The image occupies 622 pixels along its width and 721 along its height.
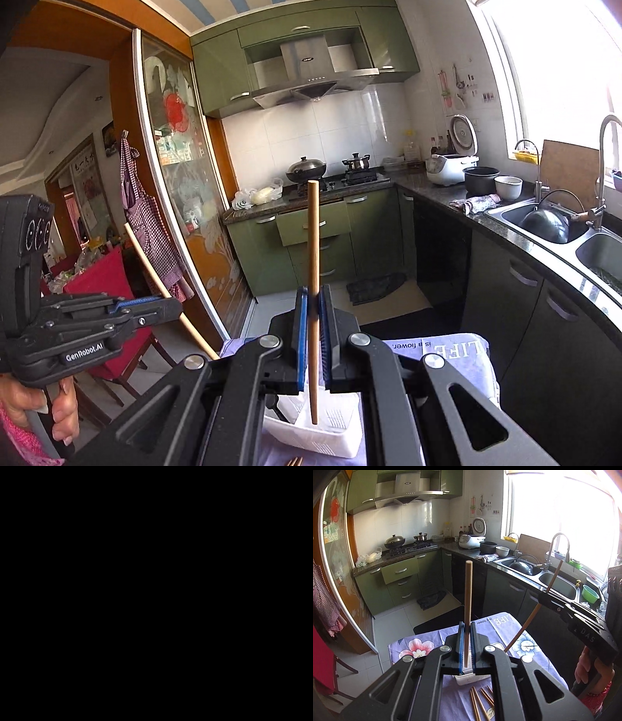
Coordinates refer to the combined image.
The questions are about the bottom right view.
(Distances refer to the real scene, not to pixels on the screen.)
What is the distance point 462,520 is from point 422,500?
0.81 metres

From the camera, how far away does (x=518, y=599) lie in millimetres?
873

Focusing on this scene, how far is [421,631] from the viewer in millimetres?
1365

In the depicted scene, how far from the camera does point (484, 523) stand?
1299 millimetres

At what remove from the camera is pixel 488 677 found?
35.1 centimetres

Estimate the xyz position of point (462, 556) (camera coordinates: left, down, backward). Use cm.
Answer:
(4.8, -44.0, -126.8)

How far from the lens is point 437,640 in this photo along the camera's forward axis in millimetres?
483

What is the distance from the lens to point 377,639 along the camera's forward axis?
3.823ft

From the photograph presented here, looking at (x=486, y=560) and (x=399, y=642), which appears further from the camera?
(x=486, y=560)

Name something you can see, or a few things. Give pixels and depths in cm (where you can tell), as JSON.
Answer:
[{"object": "purple floral cloth", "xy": [421, 643], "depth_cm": 46.2}, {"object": "double sink", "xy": [541, 574], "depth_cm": 88.2}, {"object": "wooden chopstick", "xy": [468, 593]}, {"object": "white slotted utensil holder", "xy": [467, 680], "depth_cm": 29.1}]

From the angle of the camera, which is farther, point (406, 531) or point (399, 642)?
point (406, 531)

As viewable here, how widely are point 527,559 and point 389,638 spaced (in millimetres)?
1887

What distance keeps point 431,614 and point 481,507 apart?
68.51 inches

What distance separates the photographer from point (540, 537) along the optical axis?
3.497ft

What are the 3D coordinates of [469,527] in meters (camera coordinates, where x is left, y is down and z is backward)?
(-0.047, -1.082, -1.634)

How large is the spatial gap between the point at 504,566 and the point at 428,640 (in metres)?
0.84

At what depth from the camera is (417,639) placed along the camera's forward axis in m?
0.48

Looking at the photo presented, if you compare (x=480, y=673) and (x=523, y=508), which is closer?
(x=480, y=673)
